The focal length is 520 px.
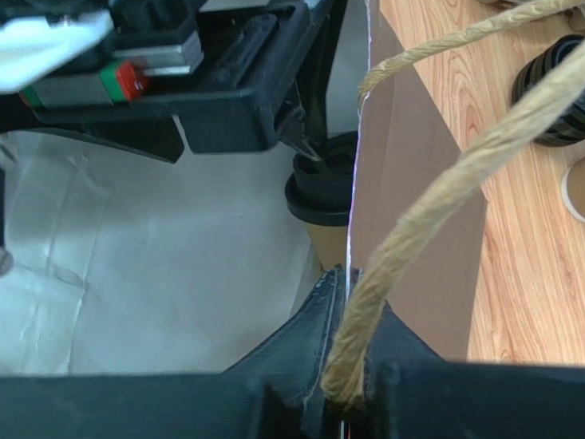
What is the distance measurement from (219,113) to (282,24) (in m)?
0.037

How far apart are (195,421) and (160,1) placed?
10.7cm

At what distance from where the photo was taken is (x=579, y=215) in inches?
18.51

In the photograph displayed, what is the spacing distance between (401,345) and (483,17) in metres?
0.501

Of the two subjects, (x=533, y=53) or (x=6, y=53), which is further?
(x=533, y=53)

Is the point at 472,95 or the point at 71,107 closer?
the point at 71,107

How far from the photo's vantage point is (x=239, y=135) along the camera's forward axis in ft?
0.399

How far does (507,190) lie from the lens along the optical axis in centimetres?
47.0

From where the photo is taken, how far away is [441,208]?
0.250ft

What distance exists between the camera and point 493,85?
1.602 ft

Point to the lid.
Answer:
(318, 195)

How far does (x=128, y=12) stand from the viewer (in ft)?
0.383

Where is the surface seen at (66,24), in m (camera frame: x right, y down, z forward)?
(-0.049, -0.042, 0.117)

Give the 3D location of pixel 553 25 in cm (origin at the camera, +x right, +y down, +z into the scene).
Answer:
(27.3, -20.3, 51.2)

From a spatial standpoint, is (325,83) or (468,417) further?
(325,83)

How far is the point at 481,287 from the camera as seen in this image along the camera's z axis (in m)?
0.446

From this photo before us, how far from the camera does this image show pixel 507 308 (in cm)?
44.7

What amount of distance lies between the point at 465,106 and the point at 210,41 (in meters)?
0.398
